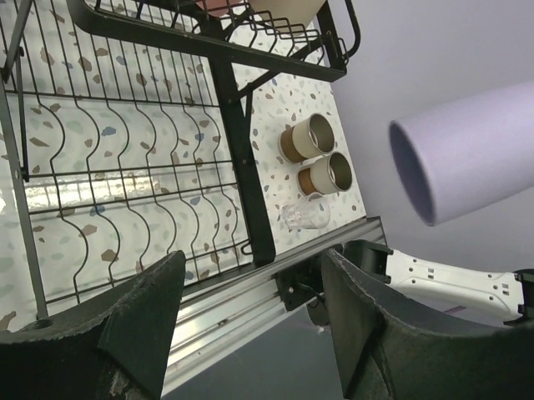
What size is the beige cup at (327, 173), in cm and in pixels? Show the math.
Physical size ≈ 10.4 cm
Edge pixels: (298, 178), (350, 170)
Size in pixels = √((350 - 298)² + (178 - 170)²) = 53 px
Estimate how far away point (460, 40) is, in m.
0.65
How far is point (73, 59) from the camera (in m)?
0.40
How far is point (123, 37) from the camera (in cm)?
19.1
